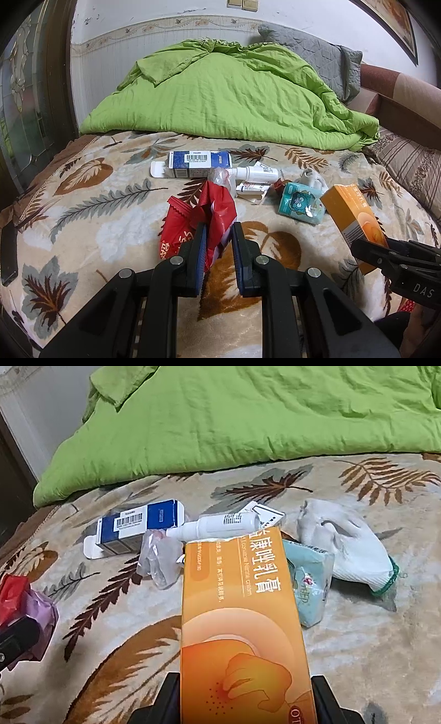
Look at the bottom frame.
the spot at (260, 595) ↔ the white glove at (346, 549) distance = 13.9 cm.
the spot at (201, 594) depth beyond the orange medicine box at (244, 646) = 2.0 cm.
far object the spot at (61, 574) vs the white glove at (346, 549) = The spot at (61, 574).
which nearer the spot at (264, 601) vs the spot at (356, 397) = The spot at (264, 601).
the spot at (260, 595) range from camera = 12.1 cm.
